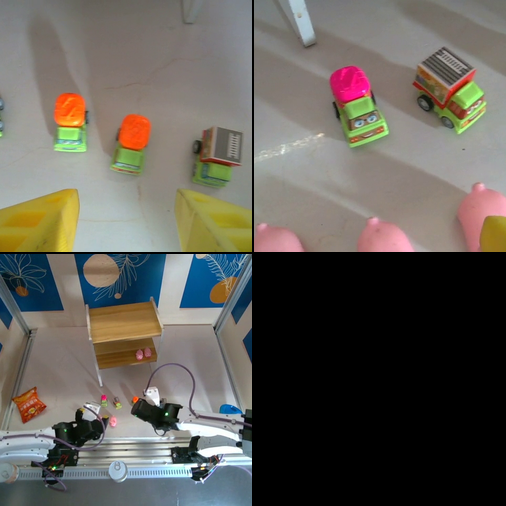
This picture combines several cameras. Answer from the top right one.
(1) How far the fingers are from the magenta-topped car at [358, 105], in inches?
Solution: 3.8 inches
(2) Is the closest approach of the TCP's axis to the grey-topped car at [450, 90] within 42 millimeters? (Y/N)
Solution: N
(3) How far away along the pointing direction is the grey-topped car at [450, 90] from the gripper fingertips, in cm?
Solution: 9.4 centimeters
